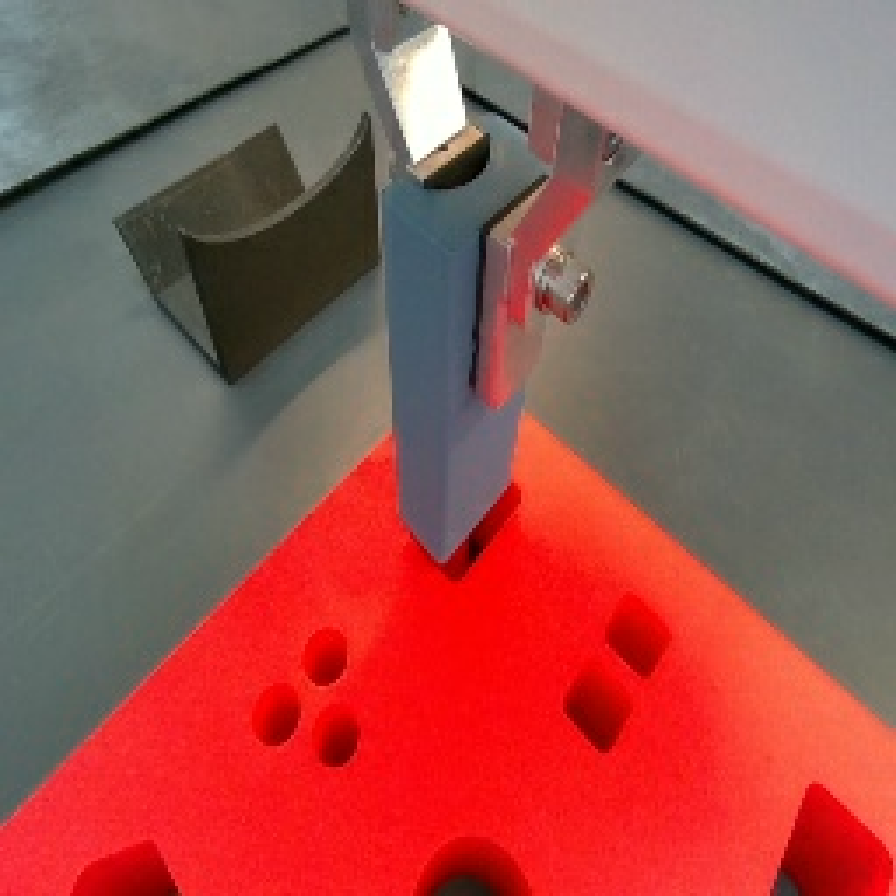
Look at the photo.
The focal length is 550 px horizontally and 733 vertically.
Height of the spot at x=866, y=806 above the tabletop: 5.0 cm
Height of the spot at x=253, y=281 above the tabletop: 3.9 cm
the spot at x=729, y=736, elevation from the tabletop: 5.0 cm
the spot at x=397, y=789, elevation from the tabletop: 5.0 cm
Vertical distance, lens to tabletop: 22.4 cm
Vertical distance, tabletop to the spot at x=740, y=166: 19.1 cm
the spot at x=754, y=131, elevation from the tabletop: 19.4 cm
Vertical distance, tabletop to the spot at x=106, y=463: 0.0 cm
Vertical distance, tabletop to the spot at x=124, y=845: 5.0 cm
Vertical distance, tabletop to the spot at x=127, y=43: 4.1 cm
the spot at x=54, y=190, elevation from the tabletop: 0.0 cm
